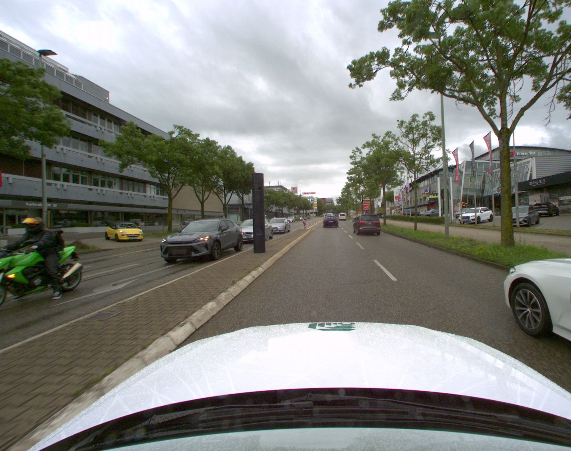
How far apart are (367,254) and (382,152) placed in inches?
380

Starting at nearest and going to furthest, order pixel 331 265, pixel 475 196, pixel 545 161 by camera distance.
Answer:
pixel 331 265
pixel 475 196
pixel 545 161

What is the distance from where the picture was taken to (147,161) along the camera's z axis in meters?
26.4

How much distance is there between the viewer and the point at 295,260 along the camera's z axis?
983 centimetres

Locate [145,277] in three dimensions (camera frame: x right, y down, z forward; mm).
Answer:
(-3616, 1345, 8325)

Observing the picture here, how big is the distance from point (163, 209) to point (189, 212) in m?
5.24

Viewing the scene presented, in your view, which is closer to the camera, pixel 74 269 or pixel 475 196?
pixel 74 269

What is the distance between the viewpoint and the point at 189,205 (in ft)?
204

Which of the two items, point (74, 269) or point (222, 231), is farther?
point (222, 231)

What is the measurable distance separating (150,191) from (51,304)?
159ft

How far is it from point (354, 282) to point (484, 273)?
138 inches

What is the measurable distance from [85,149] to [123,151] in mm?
13865

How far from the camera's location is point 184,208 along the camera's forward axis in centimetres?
6044

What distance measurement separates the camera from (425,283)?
230 inches

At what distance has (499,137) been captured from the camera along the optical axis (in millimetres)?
8149

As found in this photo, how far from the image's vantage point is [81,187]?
1513 inches

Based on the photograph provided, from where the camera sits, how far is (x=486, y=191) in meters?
45.9

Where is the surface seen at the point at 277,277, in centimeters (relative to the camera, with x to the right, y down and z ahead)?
(-14, 127, 725)

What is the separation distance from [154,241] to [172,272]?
17.3 meters

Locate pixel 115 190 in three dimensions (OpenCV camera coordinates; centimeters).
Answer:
(-2192, -463, 4140)

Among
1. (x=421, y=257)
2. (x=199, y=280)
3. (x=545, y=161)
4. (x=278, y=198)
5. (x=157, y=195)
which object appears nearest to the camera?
(x=199, y=280)

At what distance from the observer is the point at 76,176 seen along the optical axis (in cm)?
3970

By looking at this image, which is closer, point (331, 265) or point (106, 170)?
point (331, 265)
